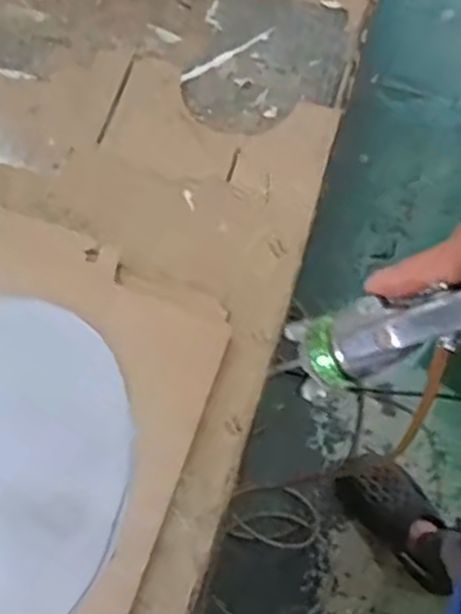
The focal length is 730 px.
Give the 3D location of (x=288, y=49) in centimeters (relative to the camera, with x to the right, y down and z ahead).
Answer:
(6.2, -29.3, 88.1)

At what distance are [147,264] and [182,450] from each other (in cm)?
18.9

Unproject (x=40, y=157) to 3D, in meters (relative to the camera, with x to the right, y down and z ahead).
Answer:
(-0.205, -0.157, 0.775)

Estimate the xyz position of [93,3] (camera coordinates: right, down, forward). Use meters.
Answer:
(-0.167, -0.360, 0.893)

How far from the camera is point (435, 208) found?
166.8 centimetres

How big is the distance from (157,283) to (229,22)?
365 mm

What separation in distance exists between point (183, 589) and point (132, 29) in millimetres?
631

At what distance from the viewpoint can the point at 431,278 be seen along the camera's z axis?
0.937 feet

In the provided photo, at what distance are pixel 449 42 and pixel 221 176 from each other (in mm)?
1271

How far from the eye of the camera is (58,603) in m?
0.617

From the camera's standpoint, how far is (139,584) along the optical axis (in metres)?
0.634

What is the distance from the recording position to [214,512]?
2.184 ft

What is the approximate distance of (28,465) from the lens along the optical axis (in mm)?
652

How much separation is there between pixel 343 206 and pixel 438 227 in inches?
8.70

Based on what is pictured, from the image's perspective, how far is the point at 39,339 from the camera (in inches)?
26.46

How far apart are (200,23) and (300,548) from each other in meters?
0.930

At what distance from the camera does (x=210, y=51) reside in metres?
0.889

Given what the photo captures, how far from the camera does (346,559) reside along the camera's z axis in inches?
54.05
